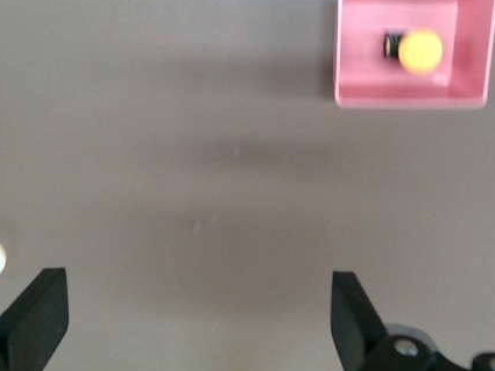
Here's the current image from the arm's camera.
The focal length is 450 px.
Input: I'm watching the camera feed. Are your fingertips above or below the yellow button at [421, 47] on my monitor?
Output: The fingertips appear below the yellow button at [421, 47] in the image.
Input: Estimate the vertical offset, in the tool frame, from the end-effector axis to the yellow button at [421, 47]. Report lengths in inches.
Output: Go 3.8 inches up.
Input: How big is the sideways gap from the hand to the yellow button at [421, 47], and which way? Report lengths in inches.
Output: 7.2 inches to the right, roughly.
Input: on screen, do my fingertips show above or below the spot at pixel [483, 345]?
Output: The fingertips appear above the spot at pixel [483, 345] in the image.
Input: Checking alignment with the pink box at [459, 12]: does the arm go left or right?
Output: Right, judging by the image.
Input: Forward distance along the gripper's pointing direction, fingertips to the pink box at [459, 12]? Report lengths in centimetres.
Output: Roughly 32.4 centimetres ahead of the tips.
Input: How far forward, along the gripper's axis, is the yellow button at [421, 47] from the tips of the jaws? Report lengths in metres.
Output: 0.257 metres from the fingertips.
